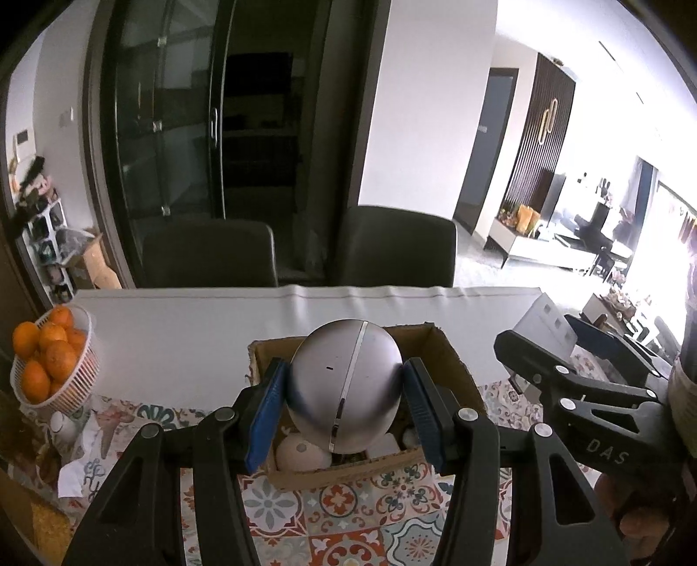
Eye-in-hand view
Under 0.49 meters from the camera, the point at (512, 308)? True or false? false
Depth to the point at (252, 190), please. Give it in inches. 111.0 inches
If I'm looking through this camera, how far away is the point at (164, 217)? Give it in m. 1.269 meters
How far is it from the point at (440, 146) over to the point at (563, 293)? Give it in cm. 226.4 centimeters
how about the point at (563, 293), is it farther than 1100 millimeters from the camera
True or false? true
